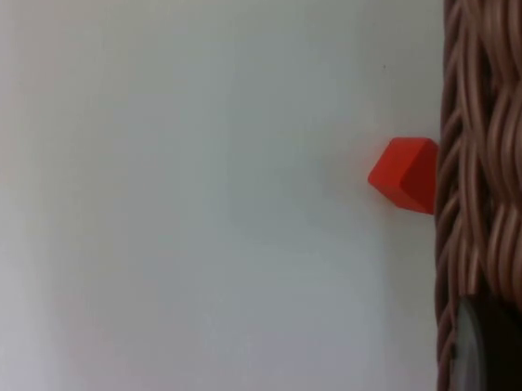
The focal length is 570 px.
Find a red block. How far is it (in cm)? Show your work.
Location: (404, 174)
Opposite edges: (400, 207), (404, 138)
Size in the image = √((404 − 400)² + (207 − 138)²) = 69 px
Actual size ≈ 3.9 cm
Distance from the camera = focal length × actual size / size in the image = 570 × 3.9 / 69 = 32.2 cm
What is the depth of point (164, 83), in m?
0.27
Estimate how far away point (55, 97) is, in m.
0.25
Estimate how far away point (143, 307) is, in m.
0.27
